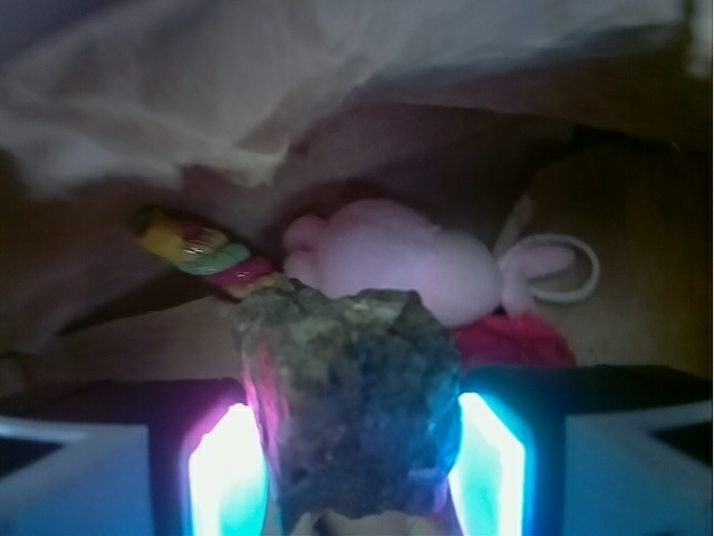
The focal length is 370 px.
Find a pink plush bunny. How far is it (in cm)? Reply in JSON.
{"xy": [377, 245], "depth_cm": 12.7}
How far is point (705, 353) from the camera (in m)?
0.126
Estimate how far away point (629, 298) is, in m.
0.138
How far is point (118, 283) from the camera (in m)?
0.143
